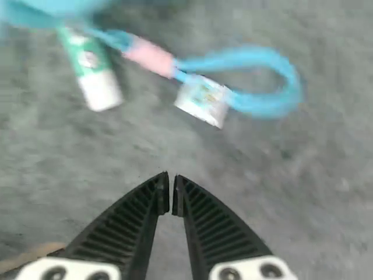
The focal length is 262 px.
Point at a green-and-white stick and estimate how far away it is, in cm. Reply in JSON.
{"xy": [94, 76], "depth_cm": 15.6}
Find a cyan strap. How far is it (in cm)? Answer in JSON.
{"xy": [262, 87], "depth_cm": 18.9}
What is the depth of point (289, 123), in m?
0.197
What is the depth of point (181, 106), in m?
0.183
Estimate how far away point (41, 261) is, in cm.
7.3
